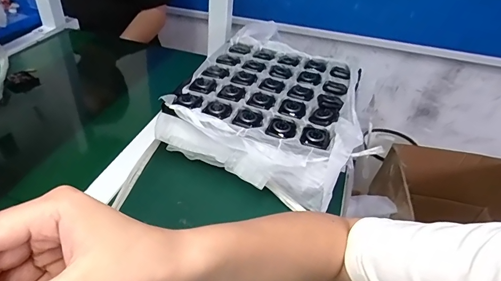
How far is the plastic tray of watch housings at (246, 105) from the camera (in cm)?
55.8
